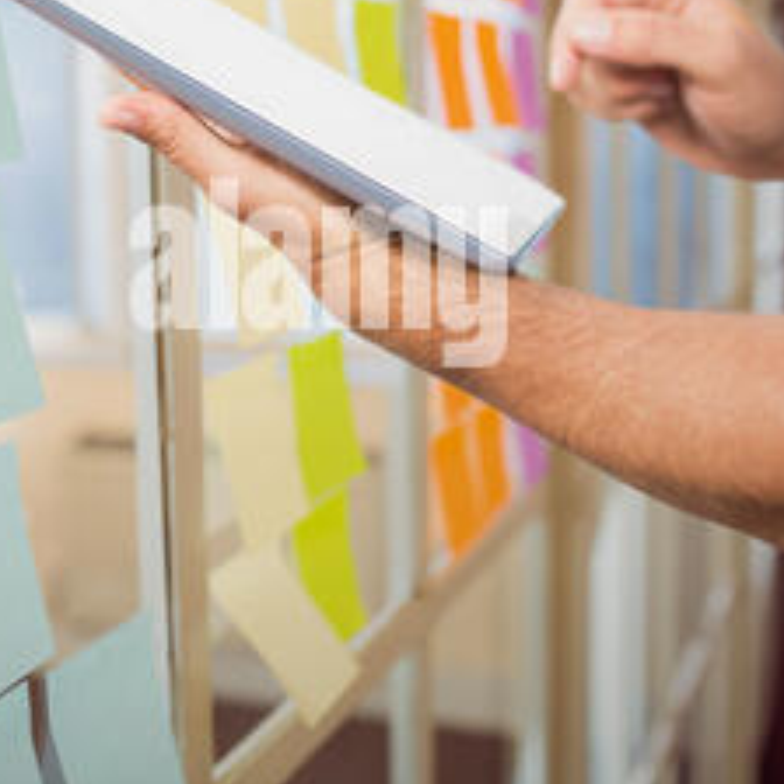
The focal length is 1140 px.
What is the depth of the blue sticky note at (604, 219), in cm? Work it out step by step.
Endpoints: (604, 123), (608, 297)
True span ≈ 25.4 cm
Span in pixels = √((608 − 604)² + (297 − 123)²) = 174 px
Distance from the camera = focal length × true span ÷ span in pixels = 1140 × 25.4 ÷ 174 = 166.4 cm
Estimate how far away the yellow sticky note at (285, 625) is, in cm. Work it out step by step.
Endpoints: (232, 557), (336, 703)
True span ≈ 12.8 cm
Span in pixels = √((336 − 232)² + (703 − 557)²) = 179 px
Distance from the camera = focal length × true span ÷ span in pixels = 1140 × 12.8 ÷ 179 = 81.5 cm
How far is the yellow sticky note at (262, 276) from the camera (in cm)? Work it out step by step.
Endpoints: (217, 207), (217, 339)
True span ≈ 9.1 cm
Span in pixels = 339 − 207 = 132 px
Distance from the camera = focal length × true span ÷ span in pixels = 1140 × 9.1 ÷ 132 = 78.6 cm
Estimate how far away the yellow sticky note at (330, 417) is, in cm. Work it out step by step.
Endpoints: (310, 340), (337, 486)
True span ≈ 11.3 cm
Span in pixels = √((337 − 310)² + (486 − 340)²) = 148 px
Distance from the camera = focal length × true span ÷ span in pixels = 1140 × 11.3 ÷ 148 = 87.0 cm
